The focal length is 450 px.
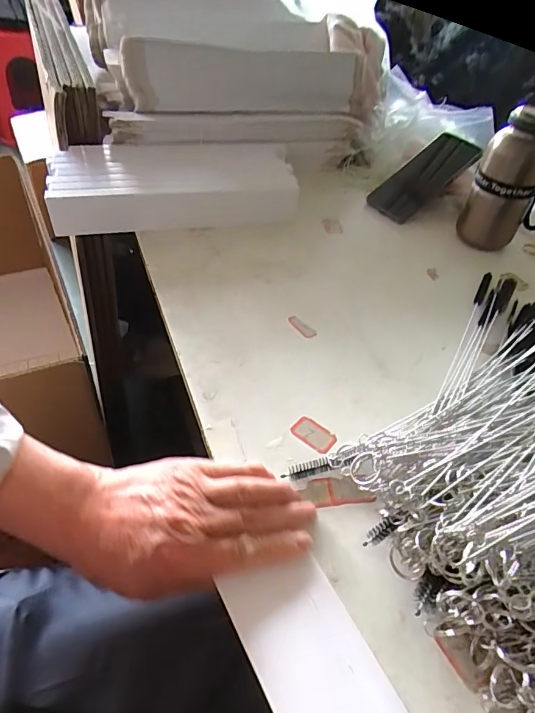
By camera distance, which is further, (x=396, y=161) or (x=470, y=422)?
(x=396, y=161)

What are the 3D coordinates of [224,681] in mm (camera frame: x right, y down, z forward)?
(-38, 285, 398)

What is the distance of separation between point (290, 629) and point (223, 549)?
0.061 m

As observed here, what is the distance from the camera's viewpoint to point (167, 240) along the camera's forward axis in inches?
22.14

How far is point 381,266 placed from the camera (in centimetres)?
55.4

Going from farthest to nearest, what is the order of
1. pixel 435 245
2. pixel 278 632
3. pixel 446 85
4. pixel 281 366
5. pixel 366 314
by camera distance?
1. pixel 446 85
2. pixel 435 245
3. pixel 366 314
4. pixel 281 366
5. pixel 278 632

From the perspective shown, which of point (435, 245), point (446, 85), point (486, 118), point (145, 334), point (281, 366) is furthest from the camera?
point (145, 334)

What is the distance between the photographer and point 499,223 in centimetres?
56.9

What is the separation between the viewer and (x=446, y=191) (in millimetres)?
628

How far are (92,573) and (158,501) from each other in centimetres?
6.1

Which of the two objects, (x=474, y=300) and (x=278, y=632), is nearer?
(x=278, y=632)

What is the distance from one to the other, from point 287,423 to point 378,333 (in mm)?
152

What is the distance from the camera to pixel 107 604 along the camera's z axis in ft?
1.351

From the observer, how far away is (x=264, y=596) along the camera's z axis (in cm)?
28.6

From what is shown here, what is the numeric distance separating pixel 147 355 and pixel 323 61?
673mm

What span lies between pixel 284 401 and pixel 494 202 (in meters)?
0.386

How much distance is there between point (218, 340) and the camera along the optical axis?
45.6 centimetres

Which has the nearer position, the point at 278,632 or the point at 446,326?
the point at 278,632

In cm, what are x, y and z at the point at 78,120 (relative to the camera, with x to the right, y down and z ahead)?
(-28.9, -36.0, 69.3)

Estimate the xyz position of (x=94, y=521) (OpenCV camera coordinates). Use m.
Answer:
(-0.112, 0.107, 0.294)

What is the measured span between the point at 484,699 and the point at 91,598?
12.83 inches

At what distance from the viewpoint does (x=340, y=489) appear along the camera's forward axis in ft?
1.135

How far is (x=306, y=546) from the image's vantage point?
12.11 inches
